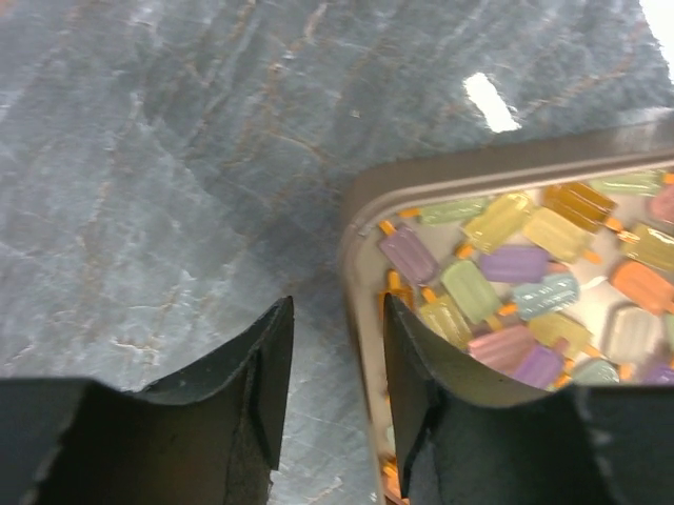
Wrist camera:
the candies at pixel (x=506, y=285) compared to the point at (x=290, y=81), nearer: the point at (x=290, y=81)
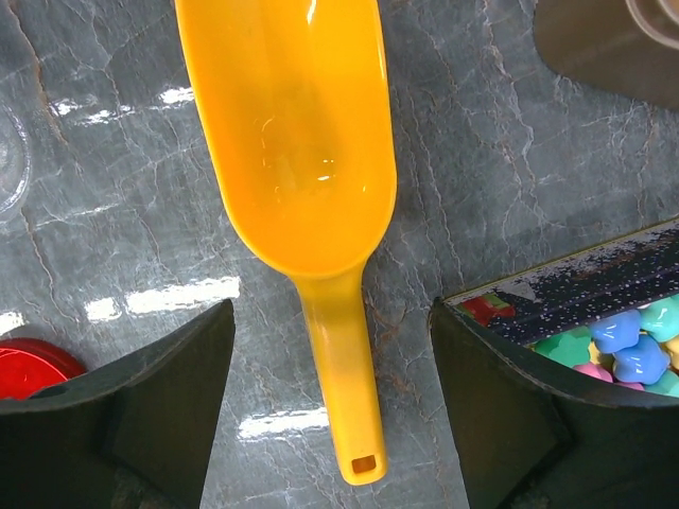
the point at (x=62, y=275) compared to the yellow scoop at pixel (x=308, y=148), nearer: the yellow scoop at pixel (x=308, y=148)
